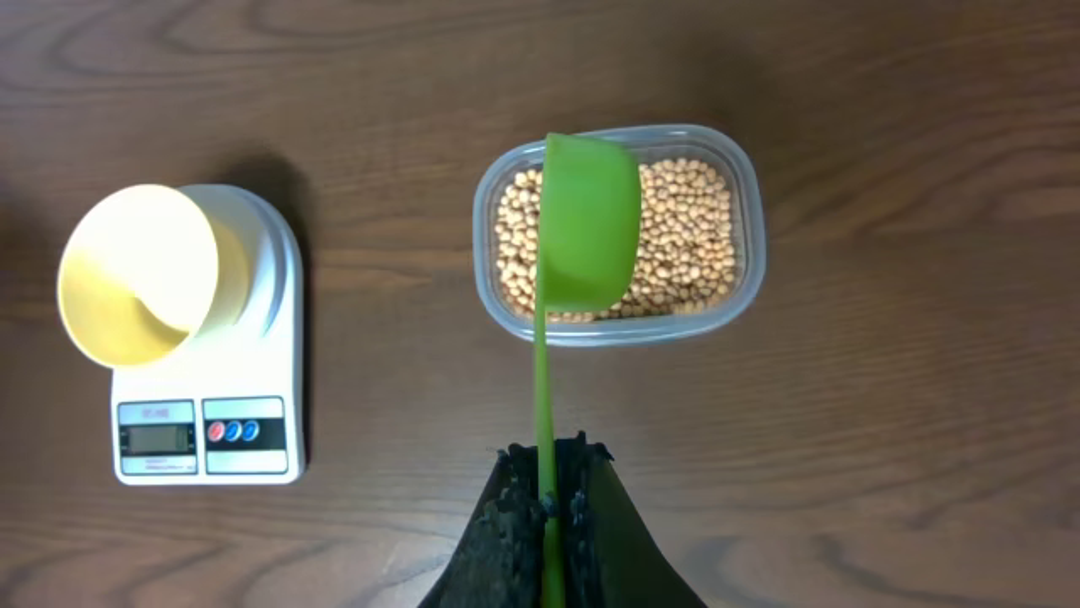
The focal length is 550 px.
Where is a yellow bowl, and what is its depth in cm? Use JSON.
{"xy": [152, 281], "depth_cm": 38.9}
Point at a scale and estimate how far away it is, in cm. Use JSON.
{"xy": [208, 419], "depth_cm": 39.4}
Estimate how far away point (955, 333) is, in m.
0.330
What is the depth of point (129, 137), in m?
0.468
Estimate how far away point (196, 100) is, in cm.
46.0
